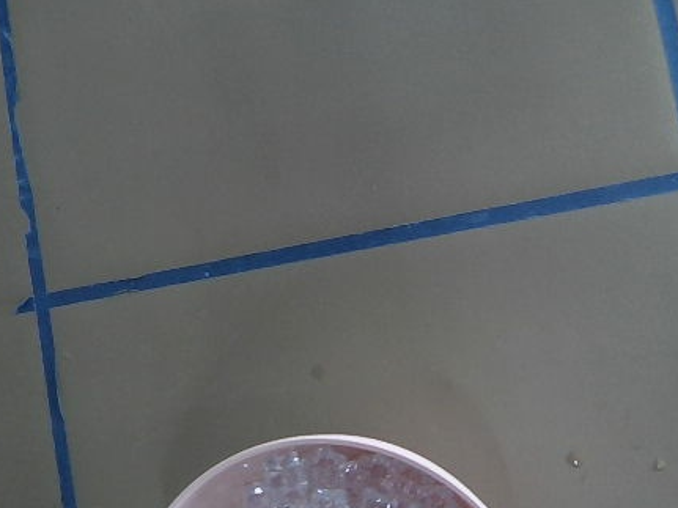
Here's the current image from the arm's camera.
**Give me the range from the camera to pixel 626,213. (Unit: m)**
around 0.407 meters

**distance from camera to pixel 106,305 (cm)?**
around 46.4 centimeters

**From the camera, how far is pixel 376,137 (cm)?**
around 43.3 centimeters

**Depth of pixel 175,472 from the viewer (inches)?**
around 17.8 inches

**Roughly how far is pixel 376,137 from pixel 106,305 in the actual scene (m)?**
around 0.202 meters

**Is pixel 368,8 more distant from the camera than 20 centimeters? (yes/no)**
yes

